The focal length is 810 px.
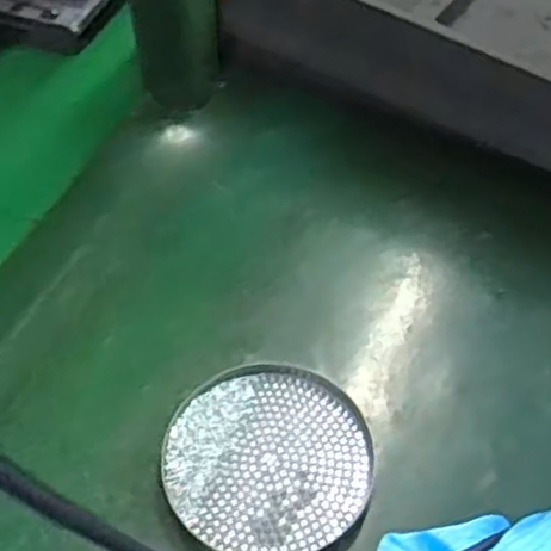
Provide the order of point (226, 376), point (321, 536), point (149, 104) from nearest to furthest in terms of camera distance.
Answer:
point (321, 536)
point (226, 376)
point (149, 104)

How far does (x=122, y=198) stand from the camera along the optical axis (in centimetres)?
57.2

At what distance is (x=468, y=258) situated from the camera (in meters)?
0.556

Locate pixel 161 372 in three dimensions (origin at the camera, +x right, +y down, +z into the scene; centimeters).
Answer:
(-6.7, 5.8, 49.6)

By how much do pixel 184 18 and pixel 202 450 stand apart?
294 millimetres

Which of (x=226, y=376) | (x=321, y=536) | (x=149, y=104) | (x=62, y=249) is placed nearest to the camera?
(x=321, y=536)

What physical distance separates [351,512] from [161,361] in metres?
0.146

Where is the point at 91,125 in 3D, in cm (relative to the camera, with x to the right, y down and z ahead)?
(-13.2, -10.9, 60.6)

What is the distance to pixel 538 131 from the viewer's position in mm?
544

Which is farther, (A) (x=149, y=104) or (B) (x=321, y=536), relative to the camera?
(A) (x=149, y=104)

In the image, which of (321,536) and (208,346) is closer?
(321,536)

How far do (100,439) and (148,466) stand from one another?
3.4 centimetres

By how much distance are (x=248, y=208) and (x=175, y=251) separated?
0.063m

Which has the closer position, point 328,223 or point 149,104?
point 328,223

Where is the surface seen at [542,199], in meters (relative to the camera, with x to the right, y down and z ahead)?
(0.192, -0.055, 0.568)

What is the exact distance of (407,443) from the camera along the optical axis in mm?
477

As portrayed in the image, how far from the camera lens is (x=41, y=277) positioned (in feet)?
1.751

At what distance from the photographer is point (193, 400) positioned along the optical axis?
47.2 cm

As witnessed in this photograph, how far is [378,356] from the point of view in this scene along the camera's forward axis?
1.646 feet

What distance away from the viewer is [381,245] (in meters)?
0.560

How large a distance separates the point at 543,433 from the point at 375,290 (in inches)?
5.56

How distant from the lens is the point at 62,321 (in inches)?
20.20

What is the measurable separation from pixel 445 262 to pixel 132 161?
9.22 inches
